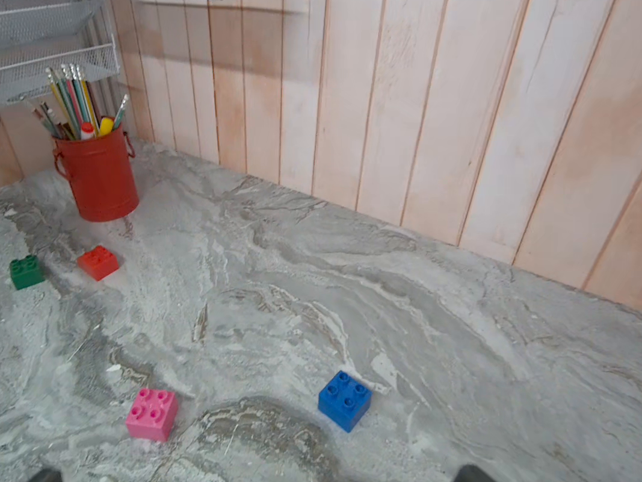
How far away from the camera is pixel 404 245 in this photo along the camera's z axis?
547 millimetres

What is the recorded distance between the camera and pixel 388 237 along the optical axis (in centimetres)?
56.3

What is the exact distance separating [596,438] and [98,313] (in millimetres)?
478

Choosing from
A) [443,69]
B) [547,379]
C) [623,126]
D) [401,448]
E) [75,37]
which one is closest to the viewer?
[401,448]

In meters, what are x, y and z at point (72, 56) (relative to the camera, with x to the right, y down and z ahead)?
(-0.441, -0.304, 0.672)

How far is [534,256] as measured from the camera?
19.94 inches

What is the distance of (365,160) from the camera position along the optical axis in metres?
0.58

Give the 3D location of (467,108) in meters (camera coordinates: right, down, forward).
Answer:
(0.157, -0.135, 0.482)

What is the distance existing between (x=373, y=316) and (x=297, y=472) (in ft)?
0.59

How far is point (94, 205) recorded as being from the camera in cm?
55.4

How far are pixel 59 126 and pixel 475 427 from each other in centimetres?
56.2

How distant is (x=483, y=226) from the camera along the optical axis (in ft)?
1.73

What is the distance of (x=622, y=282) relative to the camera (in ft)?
1.54

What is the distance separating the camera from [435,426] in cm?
34.6

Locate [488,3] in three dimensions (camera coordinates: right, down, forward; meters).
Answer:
(0.160, -0.216, 0.436)

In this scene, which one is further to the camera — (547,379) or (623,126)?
(623,126)

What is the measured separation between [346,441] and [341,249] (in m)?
0.25

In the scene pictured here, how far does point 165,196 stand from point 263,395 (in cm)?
39.7

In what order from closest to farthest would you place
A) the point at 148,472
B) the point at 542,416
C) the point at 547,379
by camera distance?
1. the point at 148,472
2. the point at 542,416
3. the point at 547,379

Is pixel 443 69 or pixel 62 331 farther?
pixel 443 69

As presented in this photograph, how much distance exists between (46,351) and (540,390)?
475 millimetres

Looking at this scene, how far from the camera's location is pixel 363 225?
0.58 meters

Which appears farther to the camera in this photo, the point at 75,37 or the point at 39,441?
the point at 75,37
